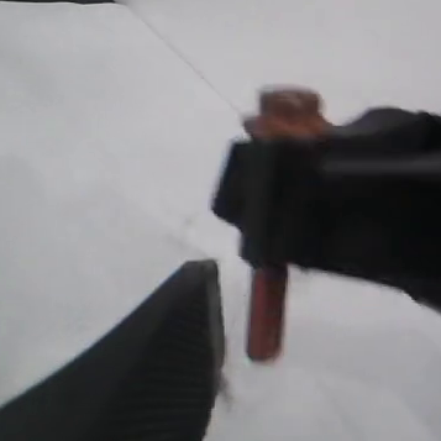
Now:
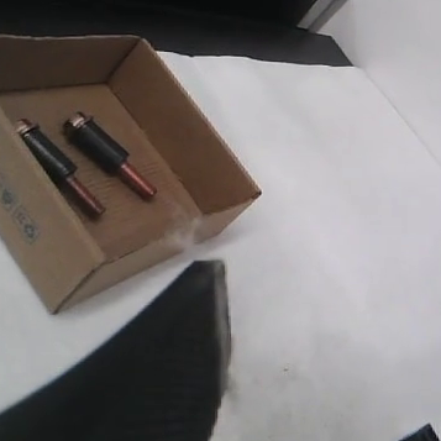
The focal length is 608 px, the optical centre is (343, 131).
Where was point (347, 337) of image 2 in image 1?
[78, 330]
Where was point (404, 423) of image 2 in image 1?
hidden
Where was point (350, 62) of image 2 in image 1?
out of view
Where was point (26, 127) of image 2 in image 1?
out of view
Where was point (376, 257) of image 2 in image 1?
[132, 223]
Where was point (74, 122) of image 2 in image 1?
out of view
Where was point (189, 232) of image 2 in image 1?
out of view
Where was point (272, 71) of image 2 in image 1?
out of view
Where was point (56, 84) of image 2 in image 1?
out of view
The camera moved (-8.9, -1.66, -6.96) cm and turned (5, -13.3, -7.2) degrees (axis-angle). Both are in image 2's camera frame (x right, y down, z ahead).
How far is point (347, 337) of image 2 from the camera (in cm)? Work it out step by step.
Same point in image 1: (78, 330)
Lens distortion: small
Corrected for the turn = (78, 330) rotated by (-5, 13.3, 7.2) degrees = (203, 348)
Parallax in x = 203 - 347 = -144 px
Pixels from centre = 203 - 343 = -140 px
Depth = (focal length · move right - pixels from centre · move ahead) / parallax = (608 · (-8.9) - (-140) · (-6.96)) / (-144) = (-5411.2 - 974.4) / (-144) = -6385.6 / (-144) = 44.3 cm
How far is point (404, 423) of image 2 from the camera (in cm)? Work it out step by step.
Same point in image 1: hidden, so can't triangulate
Estimated depth ≈ 43.4 cm
